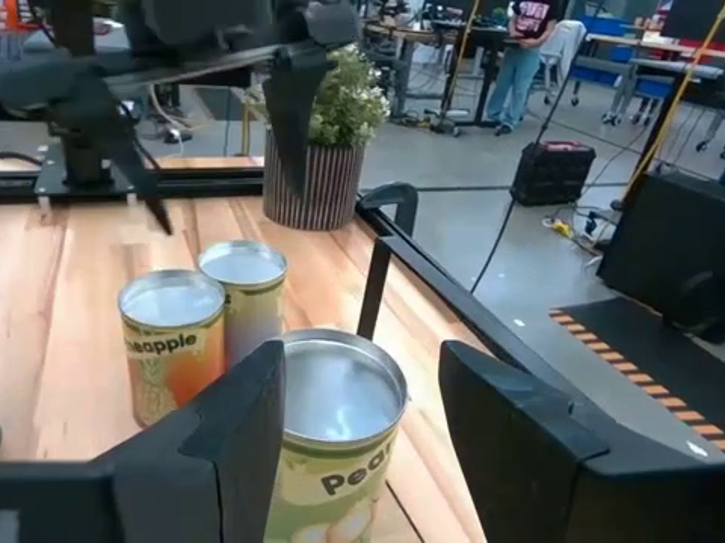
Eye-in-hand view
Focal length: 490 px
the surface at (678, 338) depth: 218.9 cm
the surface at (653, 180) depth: 232.8 cm
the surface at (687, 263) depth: 220.5 cm
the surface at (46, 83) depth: 21.2 cm
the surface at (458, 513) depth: 32.8 cm
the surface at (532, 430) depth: 7.1 cm
